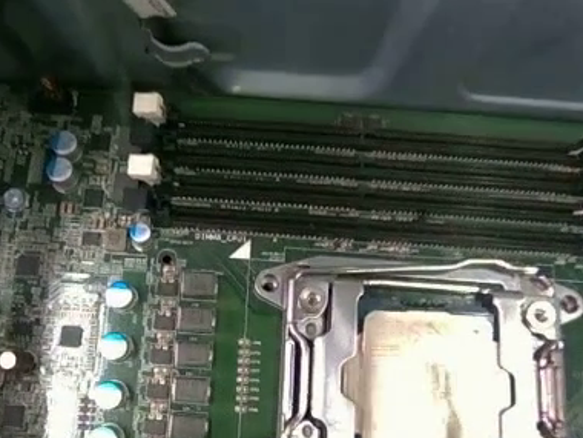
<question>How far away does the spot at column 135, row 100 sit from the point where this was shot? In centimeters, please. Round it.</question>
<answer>around 18 centimeters</answer>
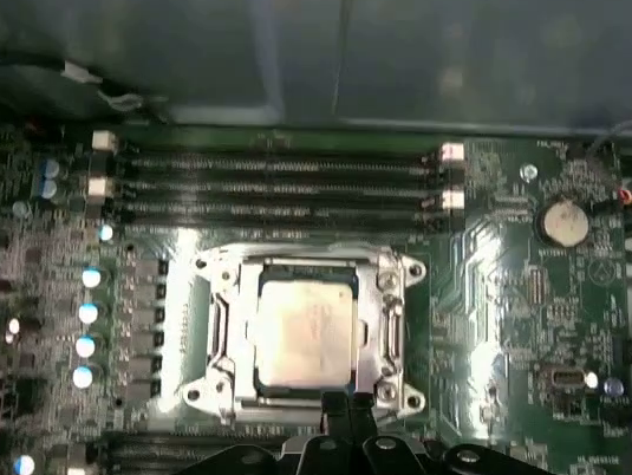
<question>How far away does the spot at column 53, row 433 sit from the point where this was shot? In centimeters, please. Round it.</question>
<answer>around 20 centimeters</answer>
